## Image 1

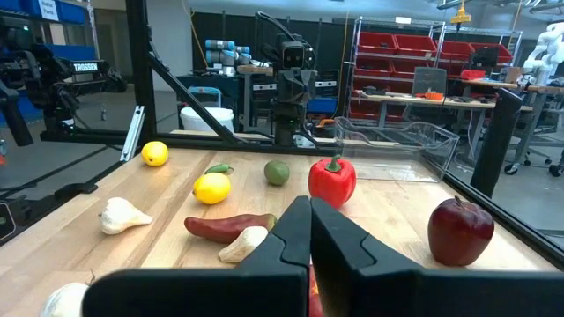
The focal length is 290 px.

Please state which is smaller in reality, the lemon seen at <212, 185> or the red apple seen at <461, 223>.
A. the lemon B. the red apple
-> A
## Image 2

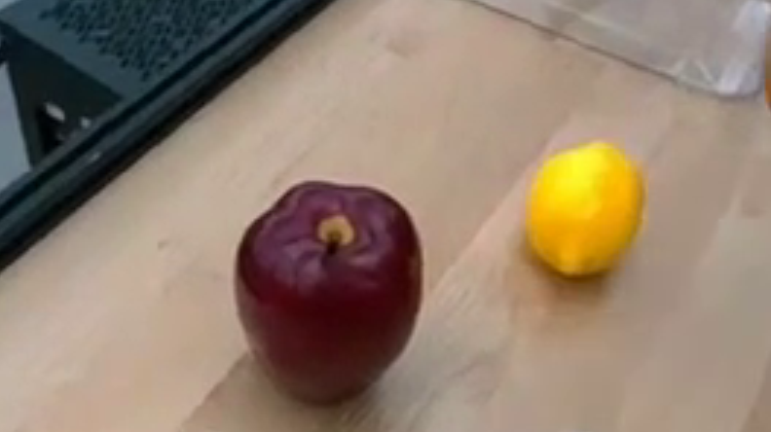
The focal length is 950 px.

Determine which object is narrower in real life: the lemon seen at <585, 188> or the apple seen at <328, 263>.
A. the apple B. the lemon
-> B
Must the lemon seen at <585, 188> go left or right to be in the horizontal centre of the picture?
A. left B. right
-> A
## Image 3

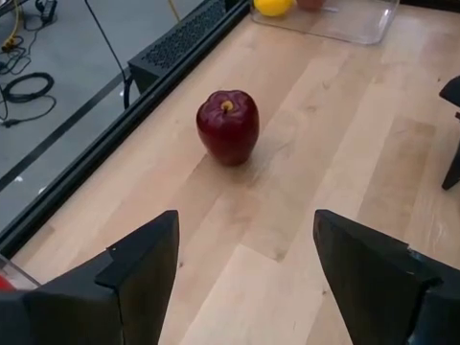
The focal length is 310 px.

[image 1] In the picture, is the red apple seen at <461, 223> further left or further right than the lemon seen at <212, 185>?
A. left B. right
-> B
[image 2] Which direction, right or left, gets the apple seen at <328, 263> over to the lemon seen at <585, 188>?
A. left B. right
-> B
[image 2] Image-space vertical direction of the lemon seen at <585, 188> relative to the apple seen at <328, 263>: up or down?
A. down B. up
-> B
